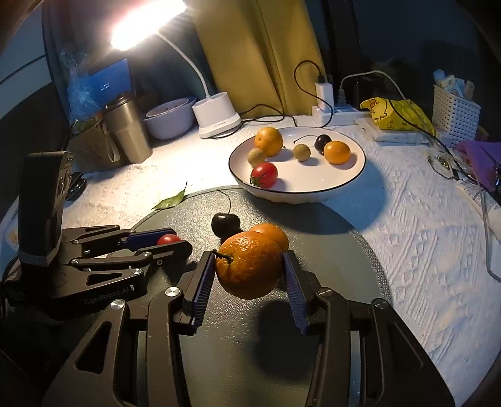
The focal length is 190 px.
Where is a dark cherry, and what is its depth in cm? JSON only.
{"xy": [225, 224], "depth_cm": 18.1}
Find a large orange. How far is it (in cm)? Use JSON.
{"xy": [249, 266], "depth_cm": 10.4}
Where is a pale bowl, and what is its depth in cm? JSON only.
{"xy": [171, 119], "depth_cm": 39.5}
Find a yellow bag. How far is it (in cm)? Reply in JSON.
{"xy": [395, 118], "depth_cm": 23.4}
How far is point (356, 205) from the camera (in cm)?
18.9
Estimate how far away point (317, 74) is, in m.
0.322
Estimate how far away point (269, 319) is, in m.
0.128
